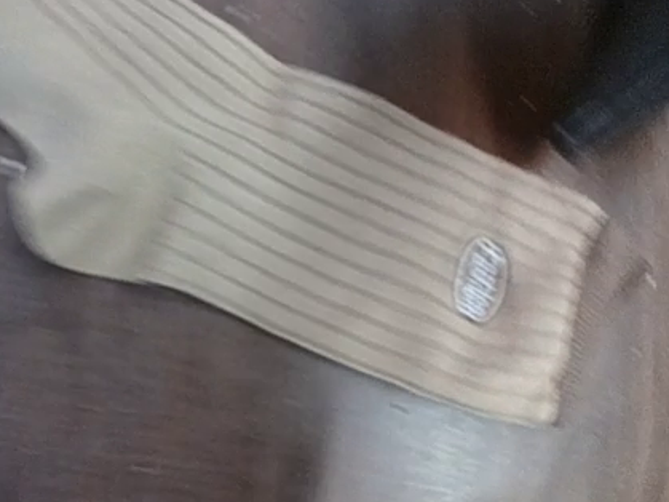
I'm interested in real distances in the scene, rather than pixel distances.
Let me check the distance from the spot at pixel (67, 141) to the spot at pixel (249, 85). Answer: About 6.0 centimeters.
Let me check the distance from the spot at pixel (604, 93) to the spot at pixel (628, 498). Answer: About 14.6 centimeters.
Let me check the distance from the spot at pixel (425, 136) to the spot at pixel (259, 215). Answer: About 6.0 centimeters.
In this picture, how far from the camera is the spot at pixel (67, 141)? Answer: About 15.2 centimeters.
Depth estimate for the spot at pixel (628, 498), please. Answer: About 17.0 centimeters.
